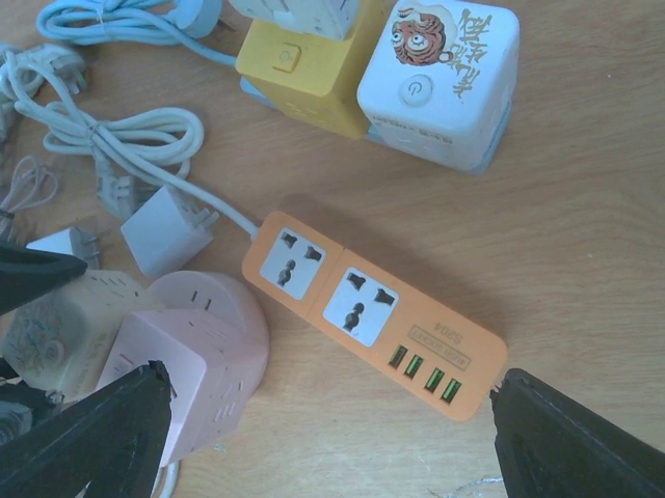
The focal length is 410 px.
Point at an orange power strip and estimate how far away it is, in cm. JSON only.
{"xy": [442, 357], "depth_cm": 20.8}
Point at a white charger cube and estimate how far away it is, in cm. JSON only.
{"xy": [440, 80], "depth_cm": 16.9}
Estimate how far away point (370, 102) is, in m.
0.18
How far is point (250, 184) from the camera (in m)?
0.30
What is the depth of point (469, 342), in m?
0.20
